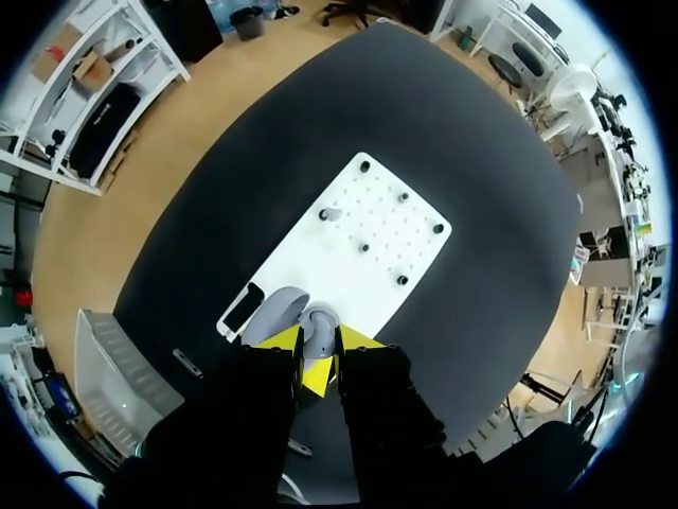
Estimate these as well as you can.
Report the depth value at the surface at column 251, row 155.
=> Looks like 279 millimetres.
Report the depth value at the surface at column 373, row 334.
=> Looks like 253 millimetres.
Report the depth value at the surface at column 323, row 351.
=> Looks like 103 millimetres.
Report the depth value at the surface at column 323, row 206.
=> Looks like 265 millimetres.
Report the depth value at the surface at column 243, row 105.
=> Looks like 1104 millimetres.
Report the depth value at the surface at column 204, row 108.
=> Looks like 1106 millimetres.
